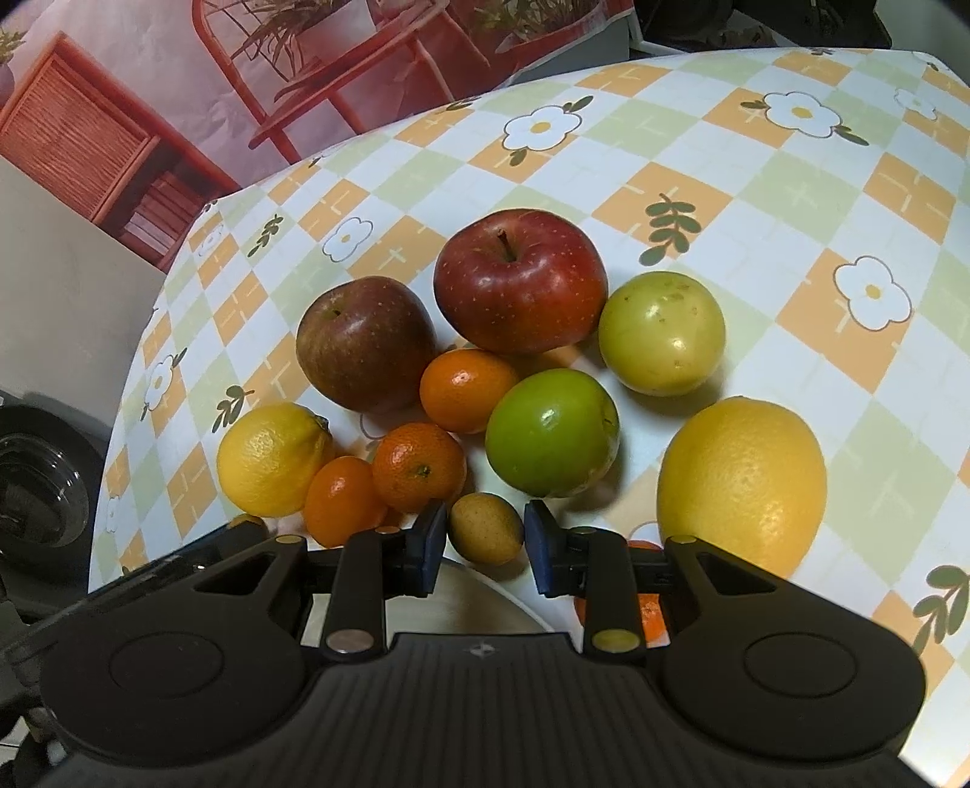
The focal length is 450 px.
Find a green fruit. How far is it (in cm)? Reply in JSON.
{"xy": [553, 430], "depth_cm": 14.5}
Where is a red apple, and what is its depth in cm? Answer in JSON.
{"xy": [520, 280], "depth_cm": 15.7}
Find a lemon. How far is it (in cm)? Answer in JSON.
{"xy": [742, 471], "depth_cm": 10.5}
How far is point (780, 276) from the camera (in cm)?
16.8
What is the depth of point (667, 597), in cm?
8.3
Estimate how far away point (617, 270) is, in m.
0.204
